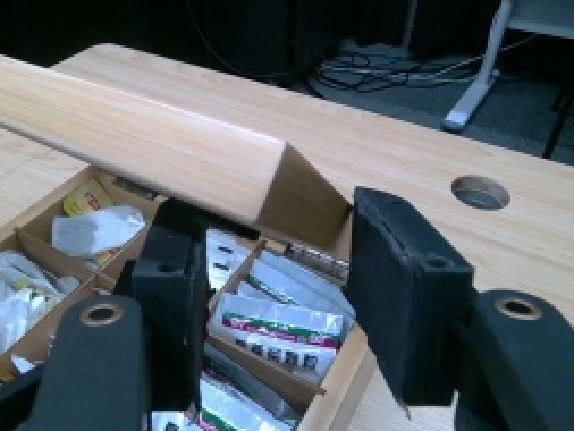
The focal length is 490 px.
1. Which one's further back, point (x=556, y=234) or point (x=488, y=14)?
point (x=488, y=14)
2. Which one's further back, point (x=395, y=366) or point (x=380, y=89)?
point (x=380, y=89)
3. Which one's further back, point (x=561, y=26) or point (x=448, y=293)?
point (x=561, y=26)
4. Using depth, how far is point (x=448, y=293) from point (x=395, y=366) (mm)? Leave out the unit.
16
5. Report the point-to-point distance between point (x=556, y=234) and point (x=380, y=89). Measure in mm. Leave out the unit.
1742
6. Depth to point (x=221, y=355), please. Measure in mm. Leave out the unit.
245
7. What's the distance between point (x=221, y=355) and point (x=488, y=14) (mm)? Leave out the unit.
2410
